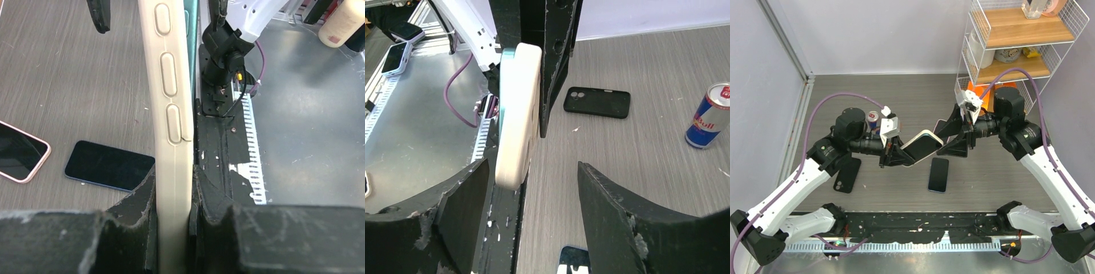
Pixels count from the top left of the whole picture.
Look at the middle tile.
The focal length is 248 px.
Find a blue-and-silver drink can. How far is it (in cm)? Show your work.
Pixel: (714, 114)
Edge pixels: (699, 103), (727, 125)
Span in pixels = sqrt((727 - 699)^2 + (125 - 103)^2) = 36 px
Real span: about 5.8 cm
Distance from the camera = focal length * real span / span in pixels = 248 * 5.8 / 36 = 40.0 cm
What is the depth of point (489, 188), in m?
0.527
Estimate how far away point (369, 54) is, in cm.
257.1
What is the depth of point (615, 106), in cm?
57.4
